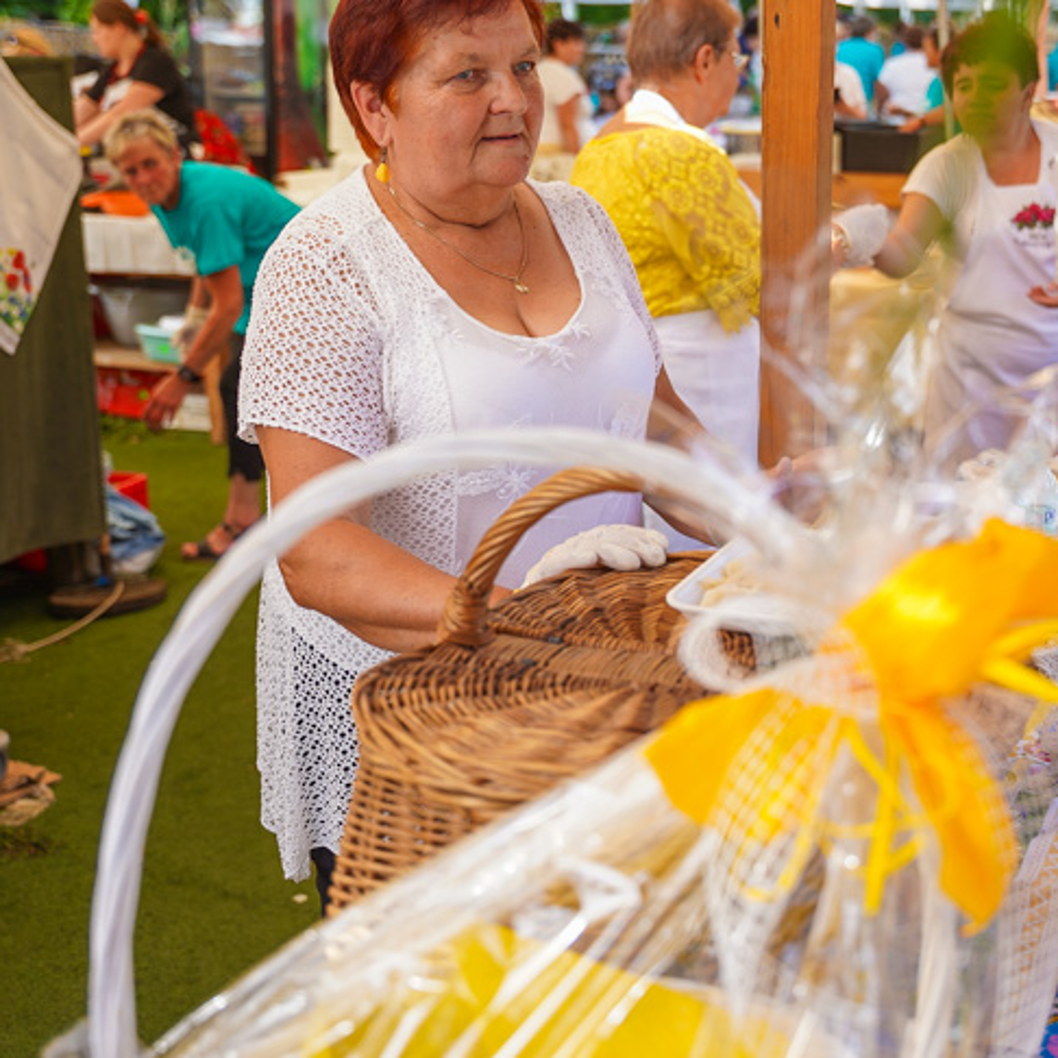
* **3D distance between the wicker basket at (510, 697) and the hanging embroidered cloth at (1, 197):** 9.4 feet.
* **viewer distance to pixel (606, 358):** 6.5 feet.
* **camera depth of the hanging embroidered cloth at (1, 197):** 12.2 feet.
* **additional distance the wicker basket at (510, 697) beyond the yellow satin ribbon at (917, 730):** 0.8 feet.
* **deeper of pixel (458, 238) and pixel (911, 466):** Pixel (458, 238).
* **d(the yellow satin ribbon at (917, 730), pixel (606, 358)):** 3.4 feet.
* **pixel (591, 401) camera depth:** 6.4 feet.
